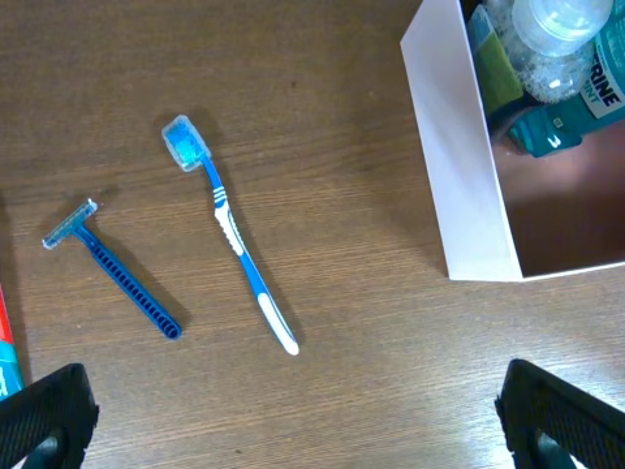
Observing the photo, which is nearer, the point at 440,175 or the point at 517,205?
the point at 440,175

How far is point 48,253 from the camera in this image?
11.71 inches

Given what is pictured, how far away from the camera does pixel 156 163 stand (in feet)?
1.02

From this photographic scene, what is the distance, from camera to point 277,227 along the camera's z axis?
31.4cm

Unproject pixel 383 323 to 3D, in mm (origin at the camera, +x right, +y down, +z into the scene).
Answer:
(52, 66, 313)

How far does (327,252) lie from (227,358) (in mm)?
106

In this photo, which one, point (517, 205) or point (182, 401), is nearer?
point (182, 401)

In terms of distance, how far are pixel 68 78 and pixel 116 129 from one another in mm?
54

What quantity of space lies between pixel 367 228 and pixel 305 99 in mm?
110

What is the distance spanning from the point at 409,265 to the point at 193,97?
0.21m

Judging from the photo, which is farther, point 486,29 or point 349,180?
point 349,180

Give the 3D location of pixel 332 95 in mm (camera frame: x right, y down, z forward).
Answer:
(15, -107, 328)

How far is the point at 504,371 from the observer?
1.041 ft

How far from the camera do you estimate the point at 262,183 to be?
0.32 meters

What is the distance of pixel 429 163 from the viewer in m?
0.32

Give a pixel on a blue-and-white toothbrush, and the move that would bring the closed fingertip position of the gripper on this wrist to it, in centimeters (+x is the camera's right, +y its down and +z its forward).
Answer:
(231, 235), offset (-5.5, -3.3, 20.6)

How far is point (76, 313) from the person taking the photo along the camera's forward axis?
0.968ft

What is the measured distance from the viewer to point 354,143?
32.5 cm

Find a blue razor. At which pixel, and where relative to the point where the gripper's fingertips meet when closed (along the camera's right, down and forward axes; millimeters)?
[117, 271], offset (-134, -8, 199)
